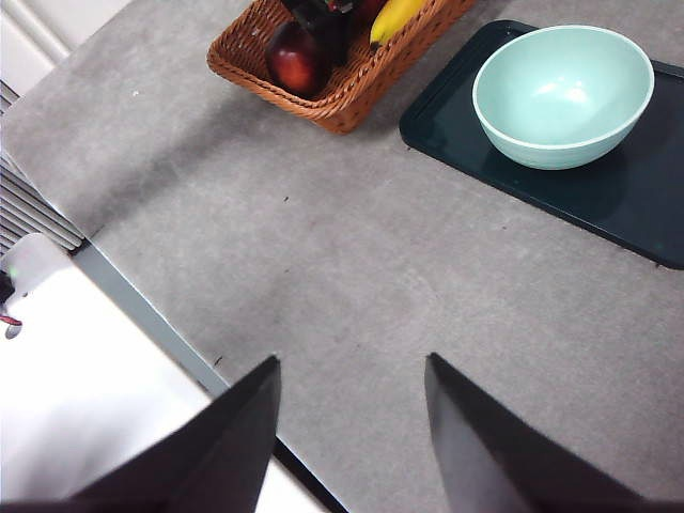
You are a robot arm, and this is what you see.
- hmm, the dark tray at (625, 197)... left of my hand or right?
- I'd say right.
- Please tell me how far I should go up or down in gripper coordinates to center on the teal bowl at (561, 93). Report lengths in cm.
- You'd move 5.2 centimetres up.
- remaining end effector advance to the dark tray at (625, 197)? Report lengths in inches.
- Something like 9.3 inches.
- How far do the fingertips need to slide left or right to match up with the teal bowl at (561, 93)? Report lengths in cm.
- Maybe 17.2 centimetres right.
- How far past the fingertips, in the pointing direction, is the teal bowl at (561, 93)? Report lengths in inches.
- Around 12.3 inches forward.
